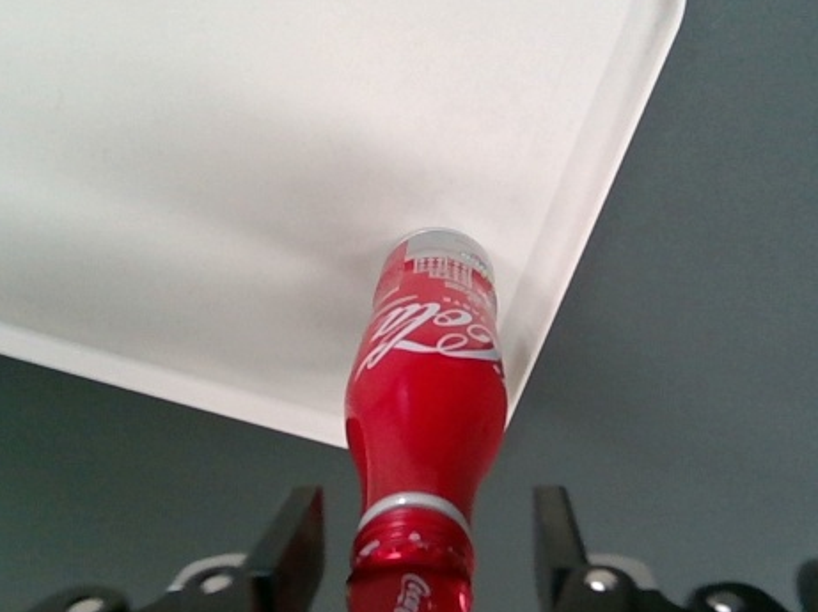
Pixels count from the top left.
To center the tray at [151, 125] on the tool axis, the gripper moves 116 millimeters left and 102 millimeters up.
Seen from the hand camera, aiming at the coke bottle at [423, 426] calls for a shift up.
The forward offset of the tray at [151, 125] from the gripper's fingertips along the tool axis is 134 millimeters.
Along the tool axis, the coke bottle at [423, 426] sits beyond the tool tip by 20 millimeters.
